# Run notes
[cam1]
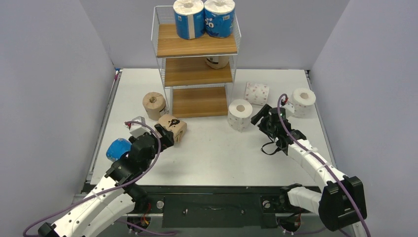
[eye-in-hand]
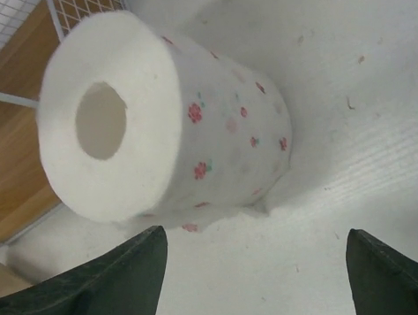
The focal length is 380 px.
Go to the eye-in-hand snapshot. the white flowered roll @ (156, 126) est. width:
89 millimeters
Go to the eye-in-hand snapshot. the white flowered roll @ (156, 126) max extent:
149 millimeters
